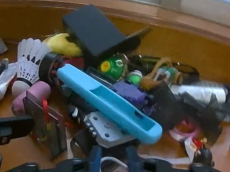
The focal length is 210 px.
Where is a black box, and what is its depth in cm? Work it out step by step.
Pixel: (96, 33)
Edge pixels: (76, 43), (113, 23)
Span in the image = √((113 - 76)² + (43 - 23)²) = 42 px
Real span ≈ 6.3 cm
Depth = focal length × real span / span in the image = 210 × 6.3 / 42 = 31.5 cm
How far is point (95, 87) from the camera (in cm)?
24.5
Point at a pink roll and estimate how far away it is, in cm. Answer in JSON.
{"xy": [40, 89], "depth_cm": 26.0}
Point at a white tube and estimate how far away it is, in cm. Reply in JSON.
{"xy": [1, 85], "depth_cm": 26.5}
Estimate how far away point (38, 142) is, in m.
0.22
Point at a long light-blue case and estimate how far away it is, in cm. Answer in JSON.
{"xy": [109, 99], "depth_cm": 24.5}
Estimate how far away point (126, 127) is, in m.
0.22
